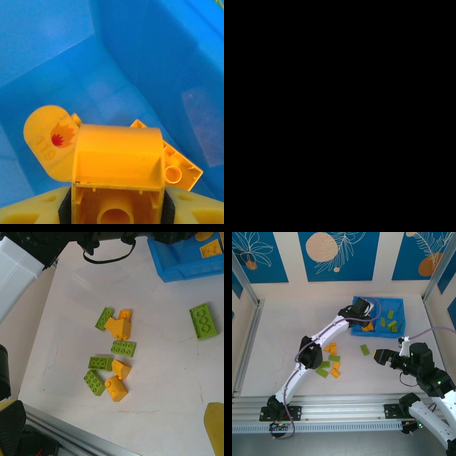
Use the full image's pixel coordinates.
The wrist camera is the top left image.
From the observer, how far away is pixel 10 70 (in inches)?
7.87

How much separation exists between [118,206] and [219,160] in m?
0.088

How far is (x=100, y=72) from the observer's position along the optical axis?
212 millimetres

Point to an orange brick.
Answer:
[118, 150]

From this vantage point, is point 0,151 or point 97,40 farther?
point 97,40

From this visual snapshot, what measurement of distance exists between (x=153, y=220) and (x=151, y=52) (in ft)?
0.331

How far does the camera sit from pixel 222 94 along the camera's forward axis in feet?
0.329

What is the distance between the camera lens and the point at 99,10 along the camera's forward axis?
0.178m

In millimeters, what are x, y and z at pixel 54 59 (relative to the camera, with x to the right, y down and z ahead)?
(-57, -52, 217)

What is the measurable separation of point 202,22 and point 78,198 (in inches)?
3.62

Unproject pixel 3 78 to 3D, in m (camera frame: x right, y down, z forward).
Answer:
(-0.102, -0.032, 0.203)

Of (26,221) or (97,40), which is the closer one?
(26,221)

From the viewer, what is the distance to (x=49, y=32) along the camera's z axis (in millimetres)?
190

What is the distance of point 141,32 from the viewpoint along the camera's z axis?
5.47 inches

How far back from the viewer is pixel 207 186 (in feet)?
0.565

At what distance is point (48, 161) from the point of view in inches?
6.20

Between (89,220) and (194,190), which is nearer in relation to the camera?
(89,220)

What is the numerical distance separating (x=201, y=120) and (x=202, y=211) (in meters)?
0.072
